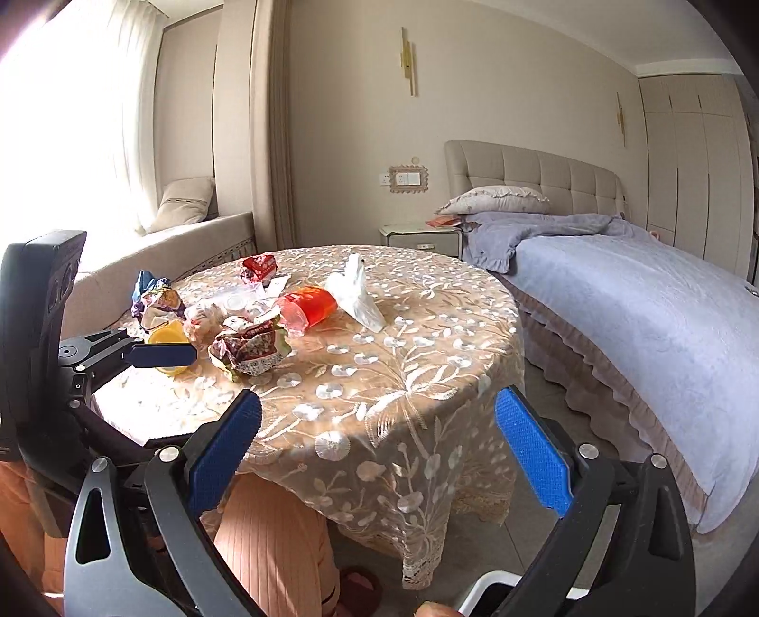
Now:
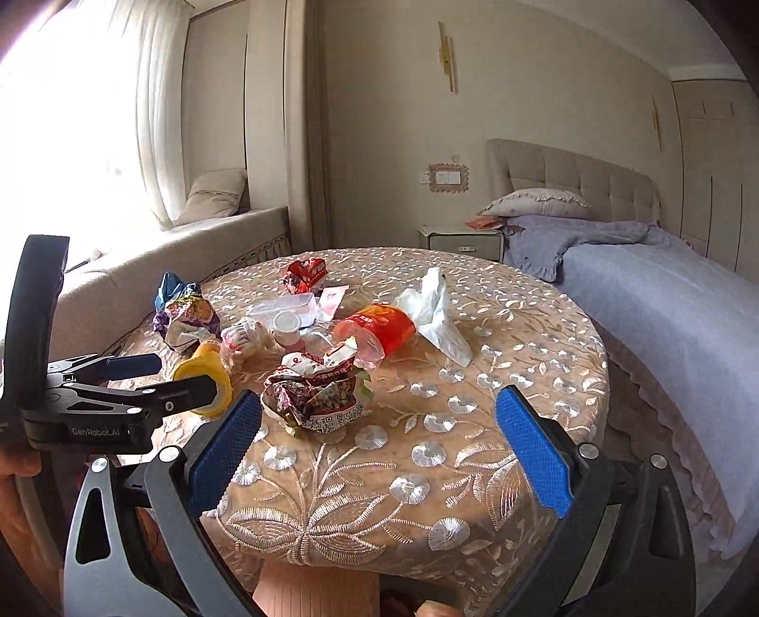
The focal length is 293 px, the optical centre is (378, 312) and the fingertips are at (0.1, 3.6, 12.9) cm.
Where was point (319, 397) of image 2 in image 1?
[247, 346]
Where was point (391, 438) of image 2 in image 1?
[303, 381]
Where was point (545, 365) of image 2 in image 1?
[450, 330]
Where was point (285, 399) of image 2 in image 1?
[224, 347]
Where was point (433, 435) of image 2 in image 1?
[337, 378]
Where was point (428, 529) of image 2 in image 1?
[315, 438]
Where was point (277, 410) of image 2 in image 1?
[219, 358]
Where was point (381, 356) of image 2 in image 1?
[305, 324]
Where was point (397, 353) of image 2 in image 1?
[322, 325]
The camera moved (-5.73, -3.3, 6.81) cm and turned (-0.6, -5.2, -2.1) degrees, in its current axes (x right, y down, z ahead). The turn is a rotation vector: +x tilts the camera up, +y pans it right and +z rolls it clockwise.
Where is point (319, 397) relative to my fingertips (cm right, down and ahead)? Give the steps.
Match in image 1: (247, 346)
Lens distortion: small
Corrected for the turn = (247, 346) rotated by (0.6, 5.2, 2.1) degrees = (277, 338)
Shift in y = 338 - 397 = -59 px
Pixels from centre = 338 - 312 = 26 px
Depth = (focal length * move down - pixels from centre * move ahead) / shift = (293 * (-3.3) - 26 * 6.81) / (-59) = (-966.9 - 177.06) / (-59) = -1143.96 / (-59) = 19.4 cm
Right of the camera ≈ -4.1 cm
Down from the camera ≈ 5.9 cm
Offset = (right, down, depth) - fingertips = (-4.1, 5.9, 19.4) - (0.1, 3.6, 12.9) = (-4.2, 2.3, 6.5) cm
If I closed now, would that point be between the fingertips? no
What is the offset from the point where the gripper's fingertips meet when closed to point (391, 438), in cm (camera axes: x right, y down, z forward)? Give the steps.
Match in image 1: (303, 381)
Lens distortion: too large to triangulate
Depth ≈ 20.0 cm
Right of the camera ≈ 0.9 cm
Down from the camera ≈ 9.3 cm
Offset = (right, down, depth) - fingertips = (0.9, 9.3, 20.0) - (0.1, 3.6, 12.9) = (0.8, 5.7, 7.1) cm
If I closed now, would that point be between the fingertips? no
